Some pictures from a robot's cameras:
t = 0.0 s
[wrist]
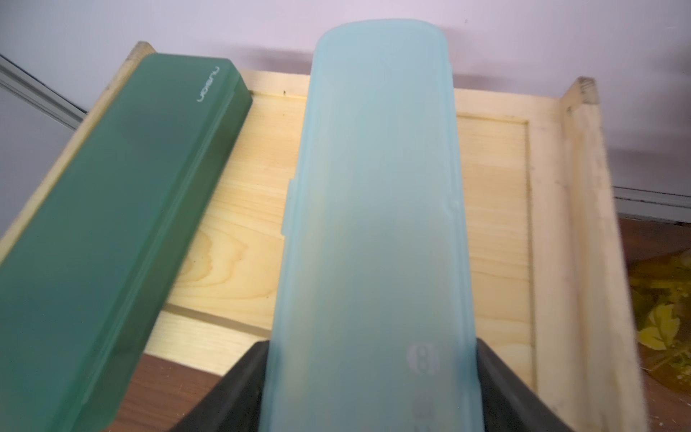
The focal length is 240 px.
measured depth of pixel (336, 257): 104 mm.
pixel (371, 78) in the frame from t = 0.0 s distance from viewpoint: 133 mm.
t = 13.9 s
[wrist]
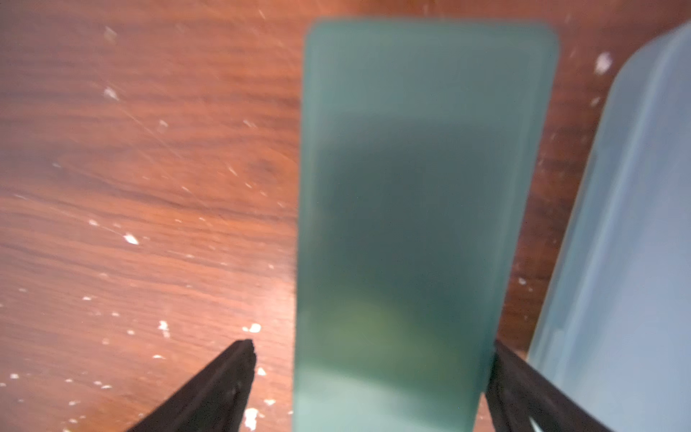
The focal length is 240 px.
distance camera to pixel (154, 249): 131 mm.
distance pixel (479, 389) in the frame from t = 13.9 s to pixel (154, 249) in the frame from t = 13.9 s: 164 mm.
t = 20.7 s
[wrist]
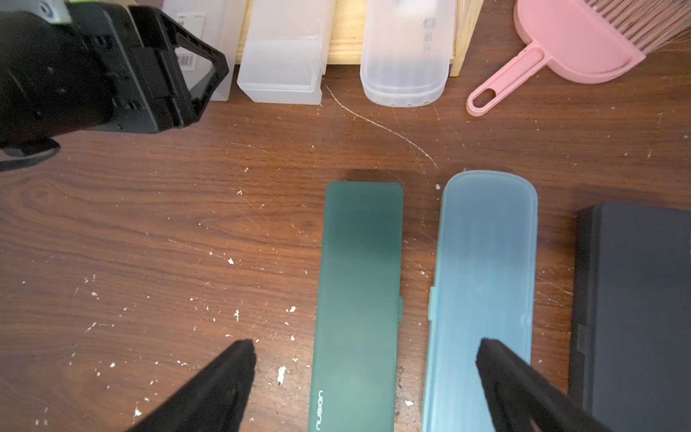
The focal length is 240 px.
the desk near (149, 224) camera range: 281 mm.
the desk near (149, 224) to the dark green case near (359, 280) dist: 256 mm.
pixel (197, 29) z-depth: 247 mm.
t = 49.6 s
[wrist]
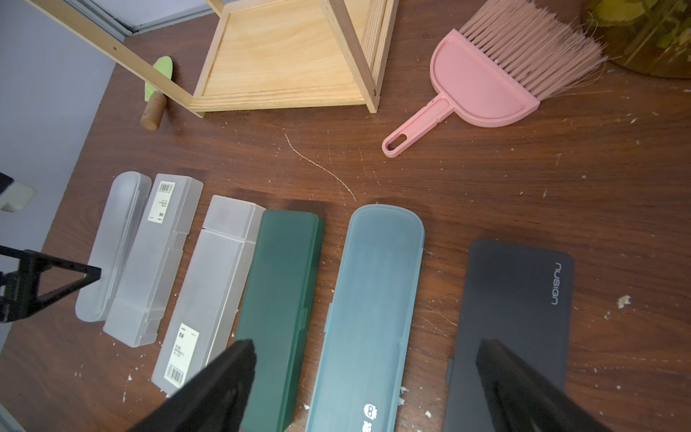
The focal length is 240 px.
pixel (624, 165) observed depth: 194 mm.
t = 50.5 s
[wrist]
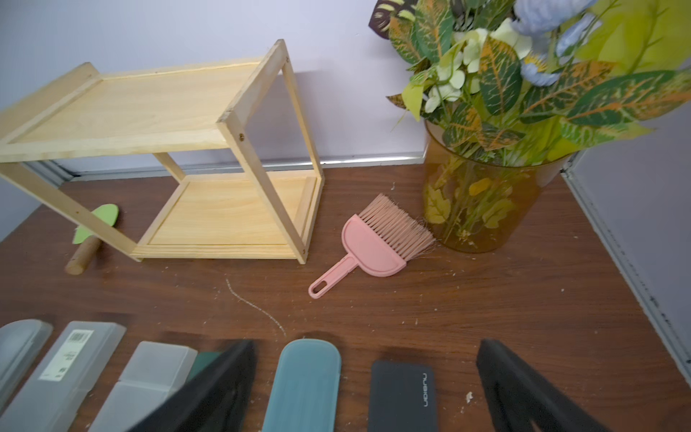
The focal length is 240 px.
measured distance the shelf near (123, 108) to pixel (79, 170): 549 mm.
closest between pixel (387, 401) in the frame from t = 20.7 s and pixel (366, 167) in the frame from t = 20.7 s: Pixel (387, 401) in the frame from t = 20.7 s.
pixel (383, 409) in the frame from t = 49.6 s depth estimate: 196 mm.
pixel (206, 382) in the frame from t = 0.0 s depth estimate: 312 mm.
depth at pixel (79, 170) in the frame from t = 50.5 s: 611 mm.
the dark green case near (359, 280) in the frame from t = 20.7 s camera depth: 212 mm.
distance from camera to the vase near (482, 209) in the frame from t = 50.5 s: 294 mm.
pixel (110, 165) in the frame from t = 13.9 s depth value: 127 mm.
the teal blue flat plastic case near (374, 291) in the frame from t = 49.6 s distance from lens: 225 mm.
